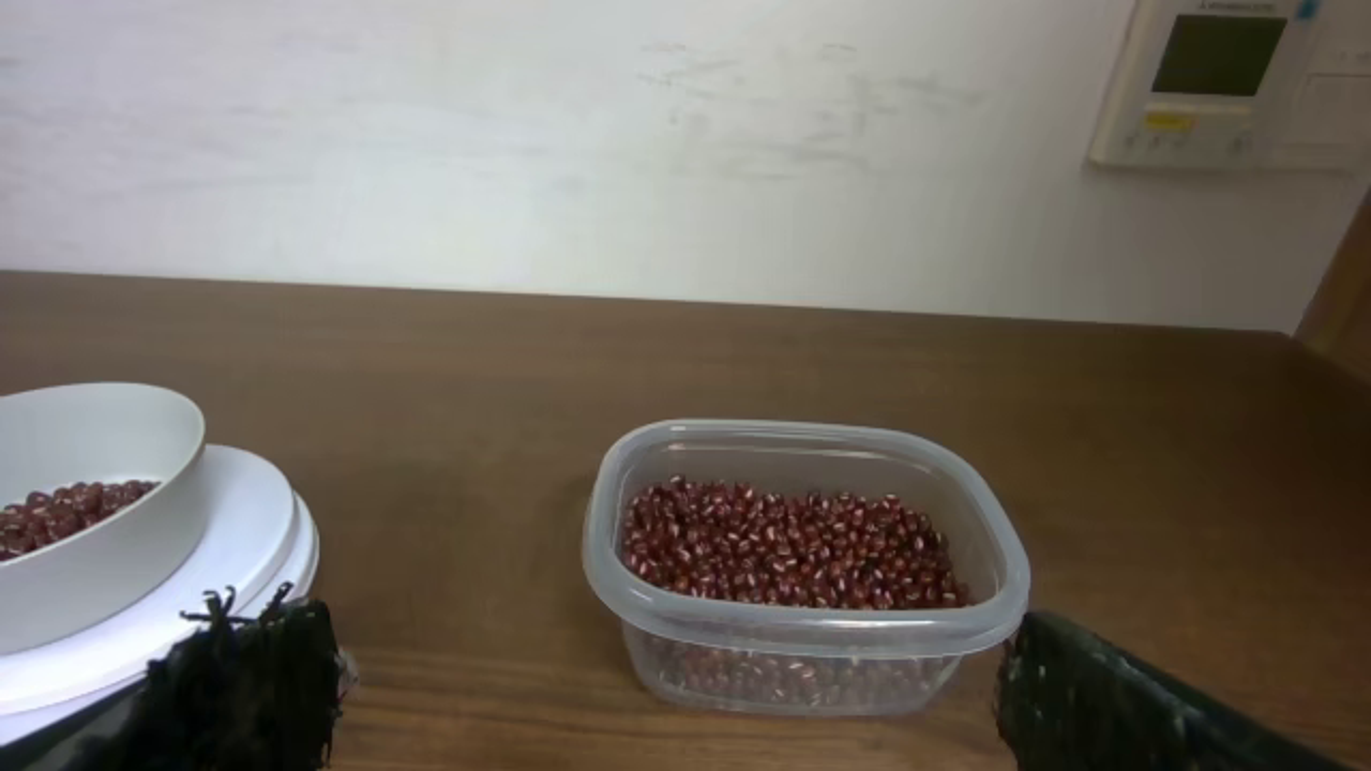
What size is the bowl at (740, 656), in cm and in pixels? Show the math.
True size ≈ 15.4 cm
Opposite edges: (584, 558), (1029, 580)
Size in pixels = √((1029 − 584)² + (580 − 558)²) = 446 px
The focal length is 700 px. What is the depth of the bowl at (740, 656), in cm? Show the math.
Distance = focal length × true size / size in pixels = 700 × 15.4 / 446 = 24.2 cm
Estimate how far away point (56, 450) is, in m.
0.29
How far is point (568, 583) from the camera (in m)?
0.33
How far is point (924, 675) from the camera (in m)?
0.25
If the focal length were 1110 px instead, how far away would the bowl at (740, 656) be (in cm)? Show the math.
Distance = focal length × true size / size in pixels = 1110 × 15.4 / 446 = 38.3 cm
